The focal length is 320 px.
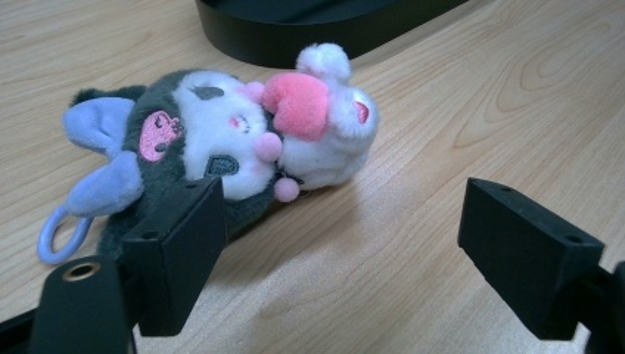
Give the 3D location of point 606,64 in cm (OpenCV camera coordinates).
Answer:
(20.0, -7.7, 21.6)

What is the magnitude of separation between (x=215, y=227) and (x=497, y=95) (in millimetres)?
190

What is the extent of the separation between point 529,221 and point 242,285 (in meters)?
0.10

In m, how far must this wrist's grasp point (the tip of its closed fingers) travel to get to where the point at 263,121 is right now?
0.04

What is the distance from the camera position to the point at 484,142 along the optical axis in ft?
0.57

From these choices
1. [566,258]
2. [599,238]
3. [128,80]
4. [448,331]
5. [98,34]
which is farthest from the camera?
[98,34]

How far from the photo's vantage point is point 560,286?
0.203ft

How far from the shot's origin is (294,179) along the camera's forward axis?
12.6cm

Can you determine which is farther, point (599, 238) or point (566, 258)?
point (599, 238)

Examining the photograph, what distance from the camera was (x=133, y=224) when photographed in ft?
0.37

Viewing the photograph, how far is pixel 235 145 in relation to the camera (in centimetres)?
11.3

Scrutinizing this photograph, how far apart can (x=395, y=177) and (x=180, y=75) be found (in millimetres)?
107

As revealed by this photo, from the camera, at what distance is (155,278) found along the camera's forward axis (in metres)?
0.06

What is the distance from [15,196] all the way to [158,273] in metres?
0.14

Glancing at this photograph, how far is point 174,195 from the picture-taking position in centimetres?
8.1

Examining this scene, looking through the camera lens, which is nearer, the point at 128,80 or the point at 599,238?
the point at 599,238

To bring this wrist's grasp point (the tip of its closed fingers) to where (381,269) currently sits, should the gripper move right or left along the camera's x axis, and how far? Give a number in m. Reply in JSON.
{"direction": "right", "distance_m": 0.018}

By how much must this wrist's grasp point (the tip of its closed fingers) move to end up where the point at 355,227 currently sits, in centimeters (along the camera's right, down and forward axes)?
(1.0, 1.5, 2.9)

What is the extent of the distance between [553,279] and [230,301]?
4.07 inches

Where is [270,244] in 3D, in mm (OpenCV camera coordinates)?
(-18, 29, 138)

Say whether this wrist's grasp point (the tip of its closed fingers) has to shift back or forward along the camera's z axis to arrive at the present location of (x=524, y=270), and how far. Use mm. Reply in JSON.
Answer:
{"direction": "back", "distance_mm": 43}

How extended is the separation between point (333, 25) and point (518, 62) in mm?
131

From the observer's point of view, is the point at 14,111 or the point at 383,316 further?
the point at 14,111

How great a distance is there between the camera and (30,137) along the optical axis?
176mm

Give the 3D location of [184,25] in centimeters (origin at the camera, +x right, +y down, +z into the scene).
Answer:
(-10.0, -11.8, 24.8)

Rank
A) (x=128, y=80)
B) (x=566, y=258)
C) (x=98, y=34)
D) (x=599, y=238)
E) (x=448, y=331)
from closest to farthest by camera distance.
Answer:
(x=566, y=258) → (x=448, y=331) → (x=599, y=238) → (x=128, y=80) → (x=98, y=34)

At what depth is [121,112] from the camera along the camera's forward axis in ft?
0.40
